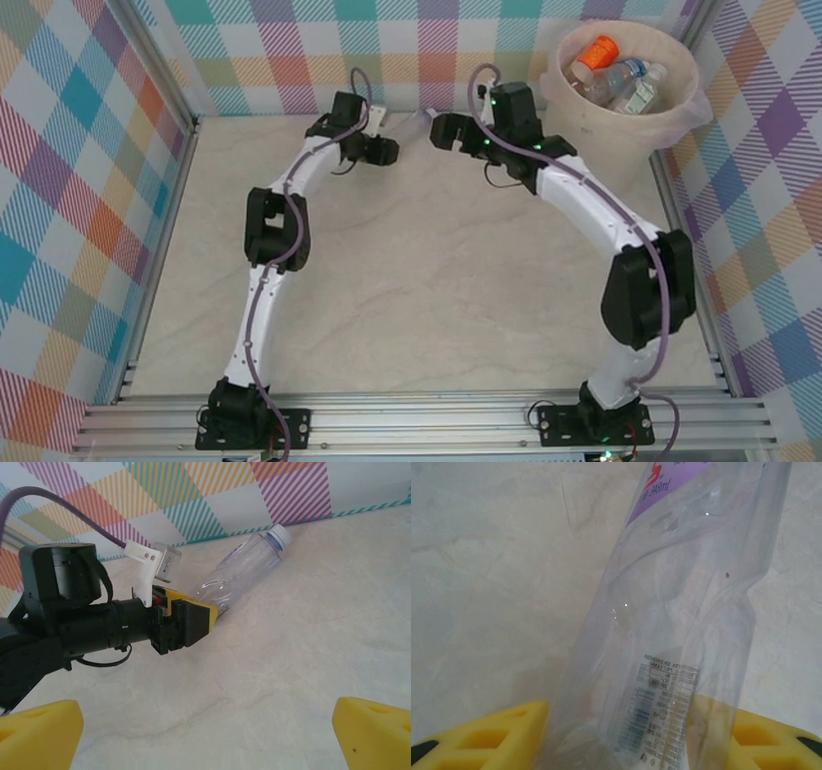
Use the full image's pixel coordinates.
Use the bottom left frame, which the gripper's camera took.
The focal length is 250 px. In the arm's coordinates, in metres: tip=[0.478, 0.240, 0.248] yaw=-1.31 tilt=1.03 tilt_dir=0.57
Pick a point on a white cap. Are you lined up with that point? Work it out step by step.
White cap: pixel (281, 534)
Spot straight below the gripper: (303, 737)
Gap right in the picture ≈ 0.024 m (as if seen from straight overhead; perspective puts the point's pixel left of the landing spot)
Gap up in the picture ≈ 0.260 m
Picture right, in the arm's axes = (cos(yaw), sin(yaw)) = (cos(-1.31), sin(-1.31)) = (0.258, -0.966)
Picture up, in the arm's axes = (-sin(yaw), cos(yaw)) = (0.966, 0.258)
Move = gap right · picture right + gap up · picture up = 0.024 · (0.258, -0.966) + 0.260 · (0.966, 0.258) = (0.257, 0.044) m
Target = tip + move = (0.478, 0.240) + (0.257, 0.044) = (0.735, 0.284) m
Length of the move = √(0.257² + 0.044²) = 0.261 m
Lined up (within 0.02 m)? 0.261 ≥ 0.02, so no
